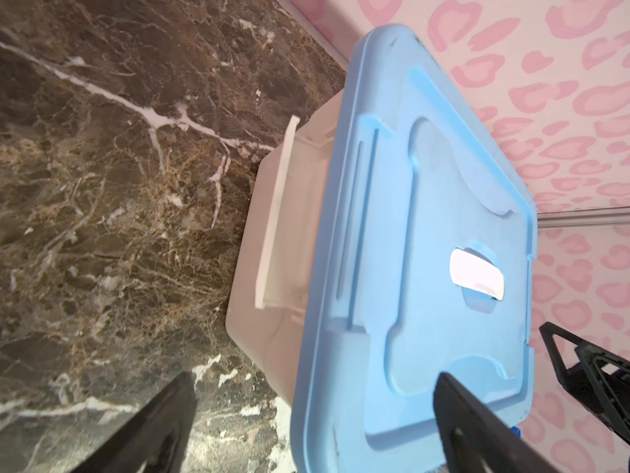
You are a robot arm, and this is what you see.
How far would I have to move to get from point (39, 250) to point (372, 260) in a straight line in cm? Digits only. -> 22.8
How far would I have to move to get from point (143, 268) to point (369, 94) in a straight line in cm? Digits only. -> 21.4
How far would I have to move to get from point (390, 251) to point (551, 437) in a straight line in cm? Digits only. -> 84.7
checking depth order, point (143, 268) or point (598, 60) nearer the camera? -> point (143, 268)
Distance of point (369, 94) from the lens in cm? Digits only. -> 13.6
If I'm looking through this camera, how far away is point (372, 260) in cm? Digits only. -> 13.4
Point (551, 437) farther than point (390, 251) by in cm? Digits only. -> 49.7
